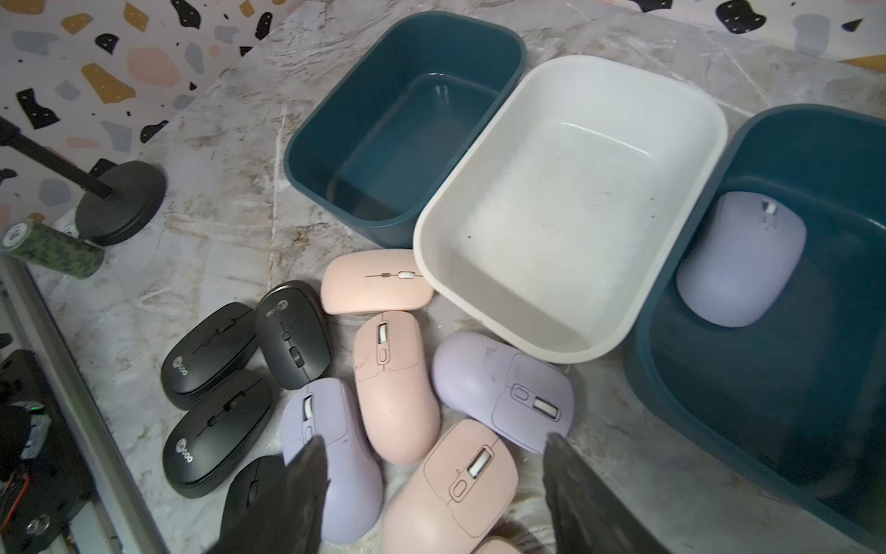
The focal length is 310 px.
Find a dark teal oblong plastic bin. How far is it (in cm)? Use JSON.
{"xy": [773, 391], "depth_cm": 21.6}
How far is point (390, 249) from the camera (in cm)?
29.4
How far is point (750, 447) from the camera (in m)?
0.207
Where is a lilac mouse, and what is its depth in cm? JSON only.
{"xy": [493, 383], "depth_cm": 22.1}
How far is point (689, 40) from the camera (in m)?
0.347
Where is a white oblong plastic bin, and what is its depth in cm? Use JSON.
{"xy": [552, 220], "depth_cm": 29.1}
